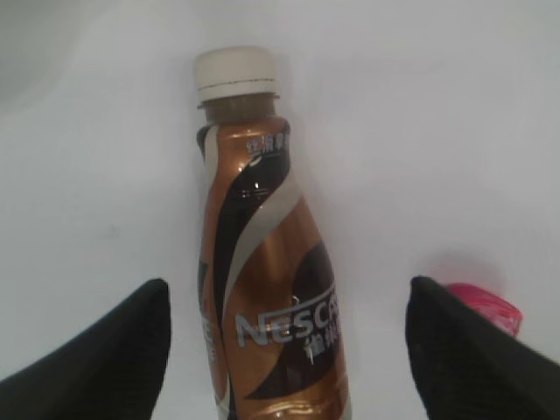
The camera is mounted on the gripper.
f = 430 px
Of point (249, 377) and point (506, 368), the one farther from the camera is point (249, 377).
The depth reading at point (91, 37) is 187 mm.
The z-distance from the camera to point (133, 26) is 187 mm.
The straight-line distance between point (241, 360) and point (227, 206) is 57 mm.
